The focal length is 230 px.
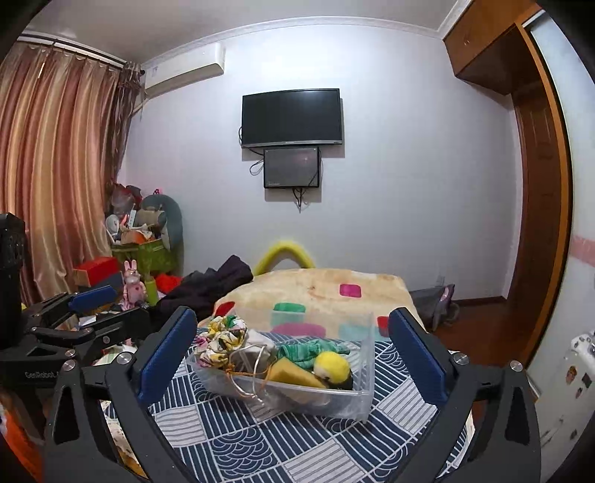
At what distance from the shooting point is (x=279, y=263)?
1.766 metres

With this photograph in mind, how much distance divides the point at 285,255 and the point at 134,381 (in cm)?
168.2

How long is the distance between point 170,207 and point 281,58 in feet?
5.050

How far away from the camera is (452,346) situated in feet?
3.862

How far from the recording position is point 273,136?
149.7 centimetres

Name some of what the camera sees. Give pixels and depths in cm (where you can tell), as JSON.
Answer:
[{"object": "navy-and-white patterned cloth", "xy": [260, 446]}, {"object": "clear plastic bin", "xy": [353, 399]}, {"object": "floral scrunchie", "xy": [222, 338], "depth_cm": 26.5}, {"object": "gold cord", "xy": [248, 374]}, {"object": "yellow plush ball", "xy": [330, 365], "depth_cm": 25.5}, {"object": "yellow sponge", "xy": [292, 375], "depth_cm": 24.3}]

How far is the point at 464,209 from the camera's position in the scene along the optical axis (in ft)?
4.723

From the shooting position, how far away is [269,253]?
1.742m

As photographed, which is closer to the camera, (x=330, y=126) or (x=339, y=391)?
(x=339, y=391)

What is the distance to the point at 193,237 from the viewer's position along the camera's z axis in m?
1.845

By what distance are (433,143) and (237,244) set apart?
1742 mm

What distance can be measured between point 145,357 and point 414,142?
184.2 cm

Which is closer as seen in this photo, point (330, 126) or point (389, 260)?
point (330, 126)

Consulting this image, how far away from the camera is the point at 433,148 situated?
138.3cm

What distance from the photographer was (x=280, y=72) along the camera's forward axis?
1.424 m

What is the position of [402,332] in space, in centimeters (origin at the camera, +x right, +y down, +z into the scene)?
(5.7, 4.4, 10.2)

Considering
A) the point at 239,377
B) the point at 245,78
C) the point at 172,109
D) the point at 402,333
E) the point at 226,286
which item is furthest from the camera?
the point at 172,109

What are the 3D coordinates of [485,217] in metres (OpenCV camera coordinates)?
(1.630, -0.251, 1.412)
